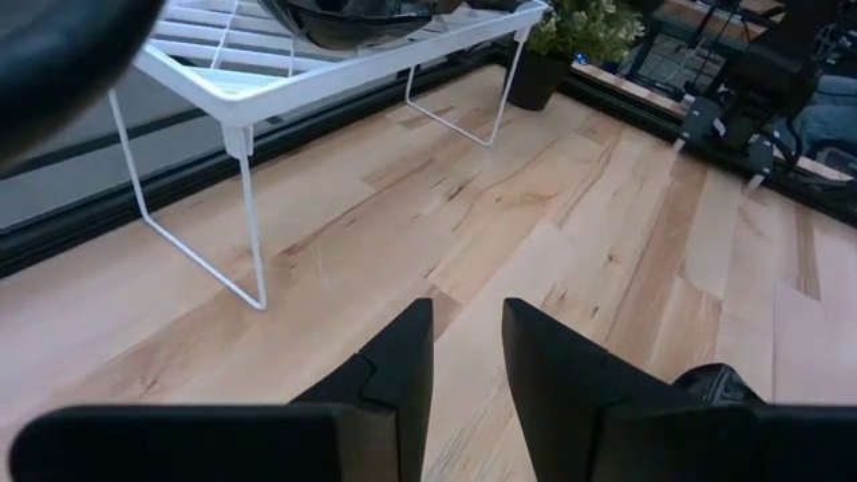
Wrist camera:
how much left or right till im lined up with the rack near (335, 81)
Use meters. 0.059 to the left
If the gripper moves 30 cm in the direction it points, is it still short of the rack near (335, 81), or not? no
